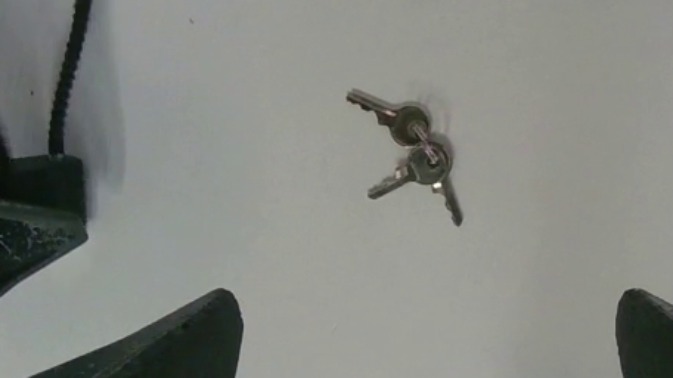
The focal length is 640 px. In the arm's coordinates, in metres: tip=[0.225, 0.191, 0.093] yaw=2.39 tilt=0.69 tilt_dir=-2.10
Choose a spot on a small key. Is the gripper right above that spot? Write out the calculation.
Small key: at (421, 170)
Spot straight below the gripper: (473, 225)
Error right in the picture ≈ -0.018 m
Error up in the picture ≈ 0.020 m
Picture right, in the arm's axes = (cos(yaw), sin(yaw)) = (cos(2.39), sin(2.39)) = (-0.731, 0.683)
Picture up, in the arm's axes = (-sin(yaw), cos(yaw)) = (-0.683, -0.731)
Move = error right · picture right + error up · picture up = -0.018 · (-0.731, 0.683) + 0.020 · (-0.683, -0.731) = (-0.001, -0.027) m
Target = tip + move = (0.225, 0.191) + (-0.001, -0.027) = (0.224, 0.164) m
Distance to move = √((-0.001)² + (-0.027)²) = 0.027 m
Lined up (within 0.02 m)? 0.027 ≥ 0.02, so no
